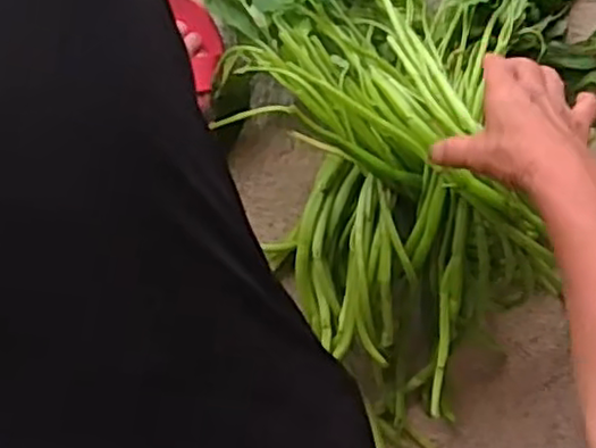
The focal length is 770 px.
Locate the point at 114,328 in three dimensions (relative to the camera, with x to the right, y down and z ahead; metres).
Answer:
(-0.067, 0.038, 0.299)

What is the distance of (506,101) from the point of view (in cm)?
49.2

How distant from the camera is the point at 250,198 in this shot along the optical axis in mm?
731

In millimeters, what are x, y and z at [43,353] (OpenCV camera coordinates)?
(-92, 46, 298)

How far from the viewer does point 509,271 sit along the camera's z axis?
0.727 meters

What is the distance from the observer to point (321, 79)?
0.623m

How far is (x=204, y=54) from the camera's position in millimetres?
687

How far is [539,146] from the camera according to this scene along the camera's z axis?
0.450m

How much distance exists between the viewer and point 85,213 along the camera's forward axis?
0.959ft

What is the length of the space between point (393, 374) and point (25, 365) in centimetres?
48.3

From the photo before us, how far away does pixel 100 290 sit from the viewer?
298 millimetres

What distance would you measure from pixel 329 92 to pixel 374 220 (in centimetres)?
11.8

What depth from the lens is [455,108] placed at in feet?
2.037

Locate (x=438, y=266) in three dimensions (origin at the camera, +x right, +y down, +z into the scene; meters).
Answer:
(0.126, 0.037, 0.668)

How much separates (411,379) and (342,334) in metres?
0.103

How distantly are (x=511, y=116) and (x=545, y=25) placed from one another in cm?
27.6
